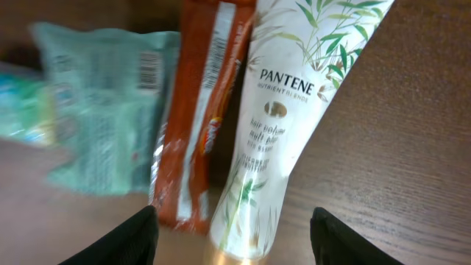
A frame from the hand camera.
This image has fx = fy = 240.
Operator: A person stands opposite the camera, facing it. Is 'reach right from the snack packet at x=216, y=20' the right advice for getting the small teal pack at x=110, y=65? Return JSON.
Robot: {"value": "yes"}
Operator: Suppose the gripper picks items starting from the bottom of the frame and working up. Which of the small teal pack at x=110, y=65 or the snack packet at x=216, y=20 does it pick second? Return JSON.
Robot: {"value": "the snack packet"}
Operator: Suppose the snack packet at x=216, y=20 gets towed away from the small teal pack at x=110, y=65. Which side of the snack packet at x=216, y=20 is at the front, right or left? Return JSON.
Robot: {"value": "right"}
